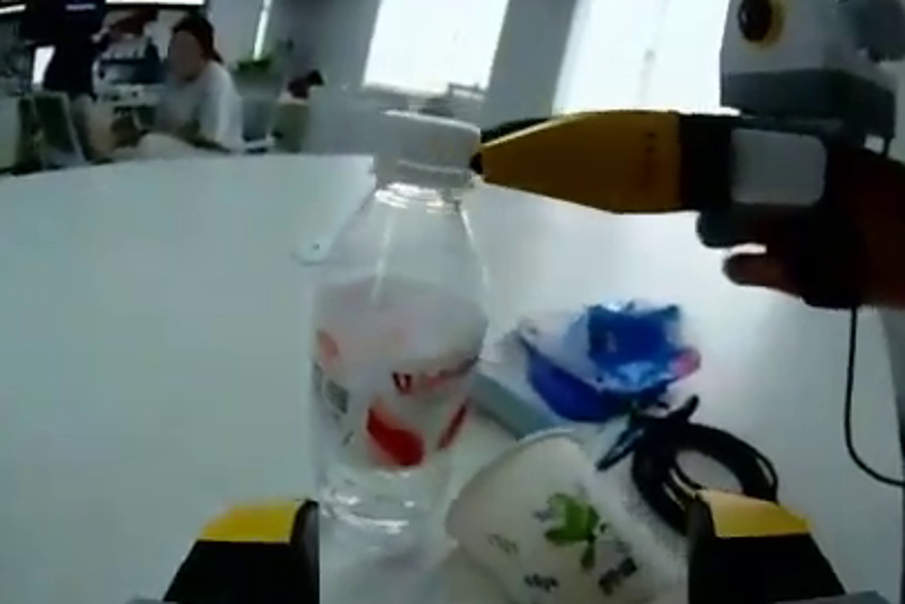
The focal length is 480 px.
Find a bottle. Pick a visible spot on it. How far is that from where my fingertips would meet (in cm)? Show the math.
Where the fingertips would meet: at (480, 485), depth: about 12.4 cm
Bottle: at (396, 314), depth: about 13.7 cm
Ahead = object depth - fingertip depth = 13.7 - 12.4 = 1.3 cm
Right of the fingertips: about -2.5 cm
Down from the fingertips: about -4.7 cm
Straight-line distance = sqrt(ahead^2 + right^2 + down^2) = sqrt(1.3^2 + (-2.5)^2 + (-4.7)^2) = 5.5 cm
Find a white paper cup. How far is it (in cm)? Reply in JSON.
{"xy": [530, 522], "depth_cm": 15.9}
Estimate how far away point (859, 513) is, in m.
0.252
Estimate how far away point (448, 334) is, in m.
0.145
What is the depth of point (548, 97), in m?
2.907
